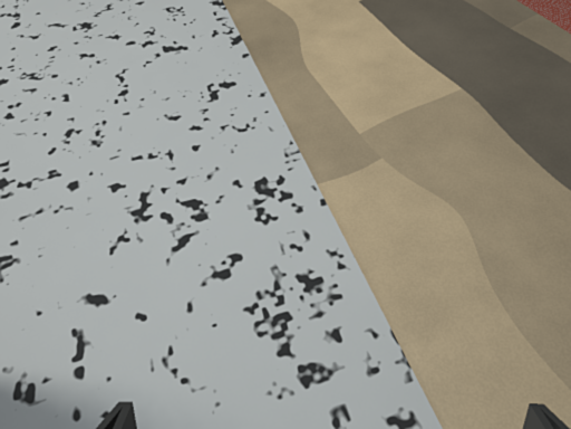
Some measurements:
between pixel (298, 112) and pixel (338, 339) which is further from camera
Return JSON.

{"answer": "pixel (298, 112)"}

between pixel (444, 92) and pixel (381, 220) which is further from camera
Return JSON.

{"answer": "pixel (444, 92)"}

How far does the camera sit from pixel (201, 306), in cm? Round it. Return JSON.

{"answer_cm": 17}

